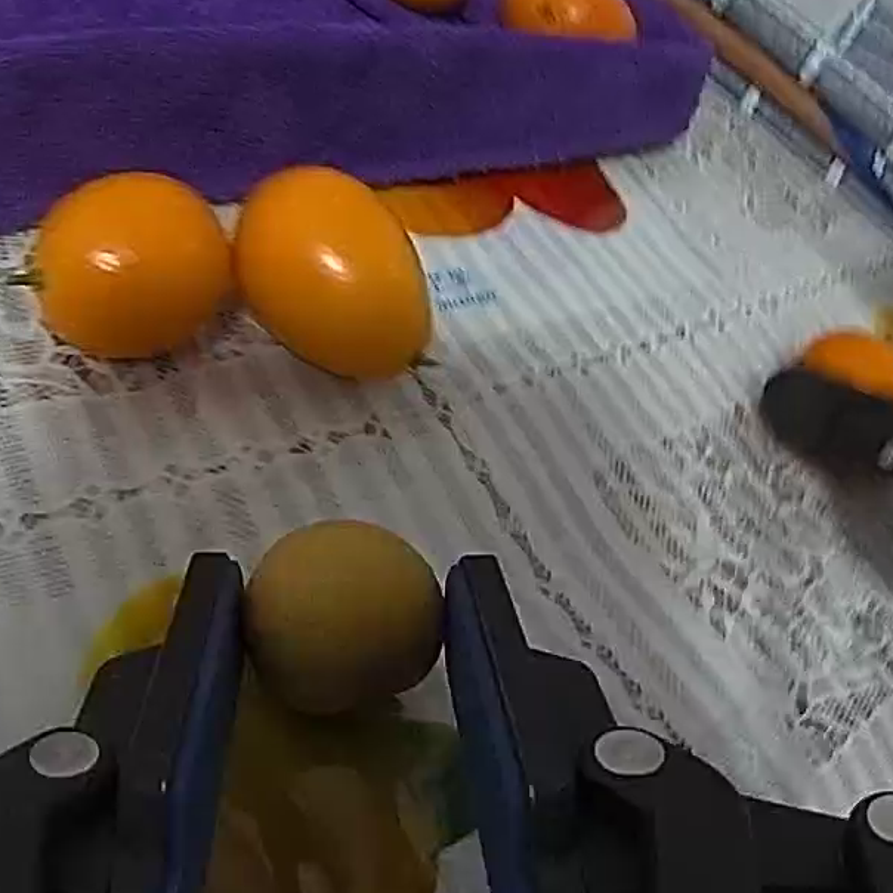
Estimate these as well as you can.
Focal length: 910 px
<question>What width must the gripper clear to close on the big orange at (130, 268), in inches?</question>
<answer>1.3 in</answer>
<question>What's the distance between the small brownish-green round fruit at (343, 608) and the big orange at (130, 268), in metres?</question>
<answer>0.064 m</answer>
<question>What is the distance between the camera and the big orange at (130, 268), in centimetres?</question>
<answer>14.1 cm</answer>
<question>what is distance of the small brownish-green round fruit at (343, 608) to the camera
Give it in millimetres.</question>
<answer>110 mm</answer>
